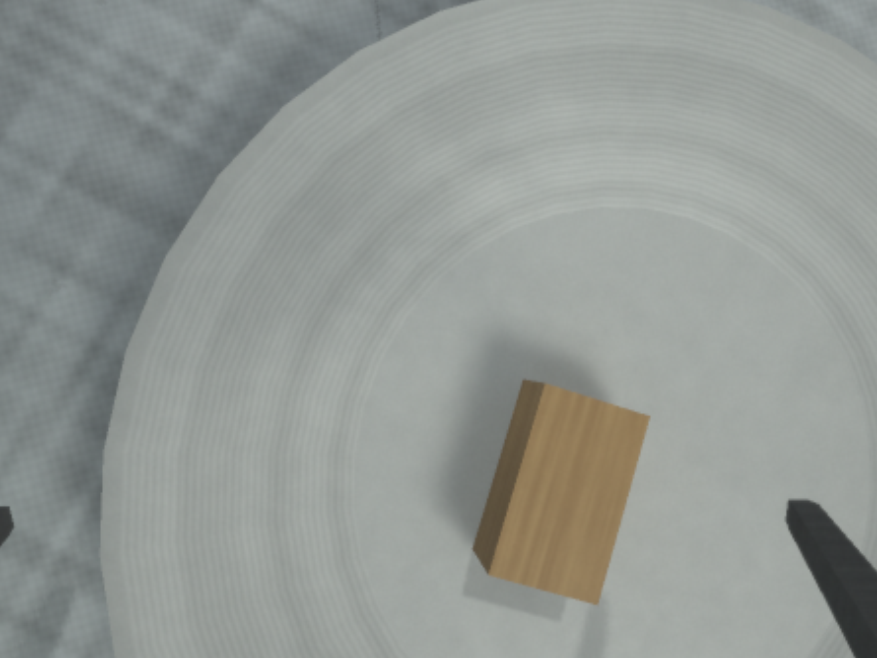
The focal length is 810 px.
Your fingertips get to the plate @ (633, 274) if you move the hand 0.044 meters right, 0.007 meters up and 0.076 meters forward.
Aligning the TCP with the block @ (560, 491) requires a shift to the right.
The along-axis distance from the fingertips to the surface at (799, 359) works out to 0.075 meters.
The block @ (560, 491) sits 0.152 meters from the camera.
To be in line with the surface at (799, 359), the fingertips should slide 0.082 meters right.
